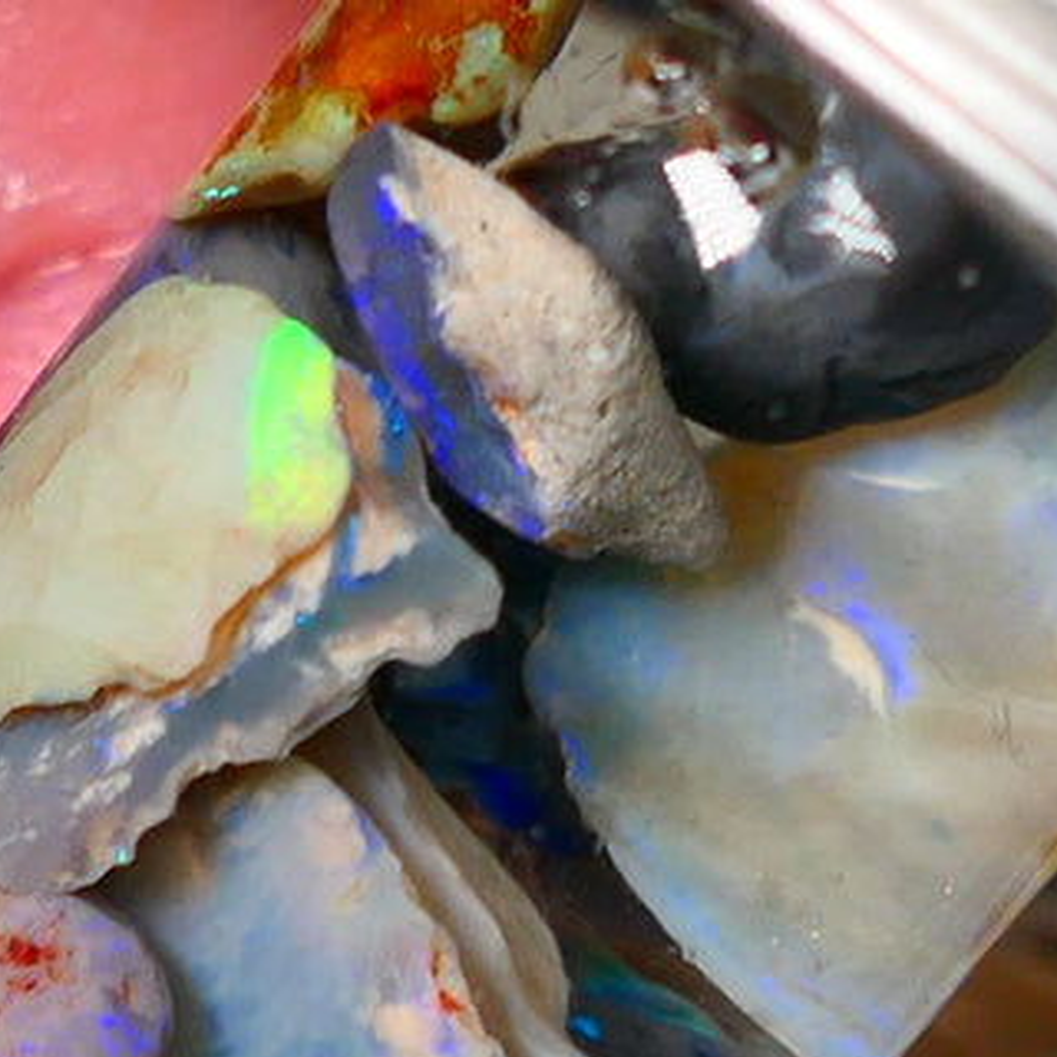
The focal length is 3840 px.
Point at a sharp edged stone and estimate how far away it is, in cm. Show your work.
Position in the image: (516, 358)
Endpoints: (355, 146), (695, 569)
Span in the image = √((695 − 355)² + (569 − 146)²) = 543 px
Physical span ≈ 1.4 cm
Depth = focal length × physical span / span in the image = 3840 × 1.4 / 543 = 9.9 cm
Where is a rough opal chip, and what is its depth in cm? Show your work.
Position in the image: (784, 239)
Endpoints: (579, 67), (995, 378)
Span in the image = √((995 − 579)² + (378 − 67)²) = 519 px
Physical span ≈ 1.3 cm
Depth = focal length × physical span / span in the image = 3840 × 1.3 / 519 = 9.6 cm
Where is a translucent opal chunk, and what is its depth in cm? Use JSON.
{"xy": [262, 678], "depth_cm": 9.6}
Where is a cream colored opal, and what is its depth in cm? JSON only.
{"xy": [123, 513], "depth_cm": 9.8}
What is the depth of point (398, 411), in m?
0.10
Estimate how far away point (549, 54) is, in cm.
10.0
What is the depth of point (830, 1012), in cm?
10.8
